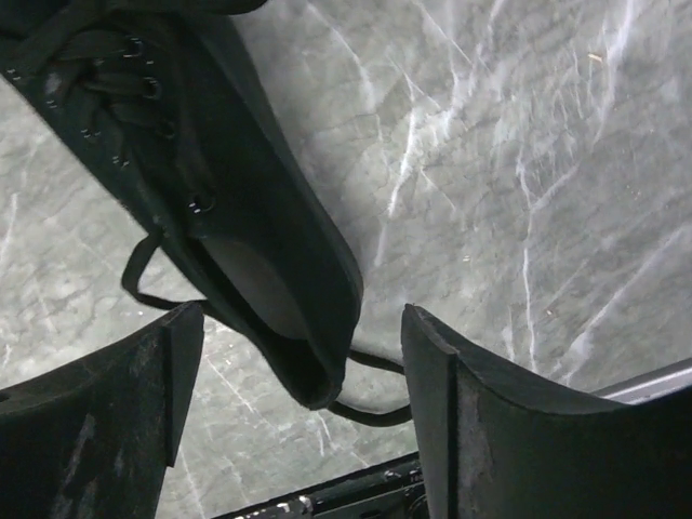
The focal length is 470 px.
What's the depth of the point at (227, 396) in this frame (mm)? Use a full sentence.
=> The distance between the lens and the point at (227, 396) is 298 mm.
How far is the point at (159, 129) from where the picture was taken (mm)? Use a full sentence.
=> Looking through the camera, the point at (159, 129) is about 175 mm away.
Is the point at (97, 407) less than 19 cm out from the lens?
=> Yes.
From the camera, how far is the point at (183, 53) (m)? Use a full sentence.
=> The point at (183, 53) sits 0.175 m from the camera.
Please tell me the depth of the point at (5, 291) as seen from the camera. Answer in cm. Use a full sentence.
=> The point at (5, 291) has a depth from the camera of 26.4 cm.
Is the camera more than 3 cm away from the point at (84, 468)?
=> Yes.
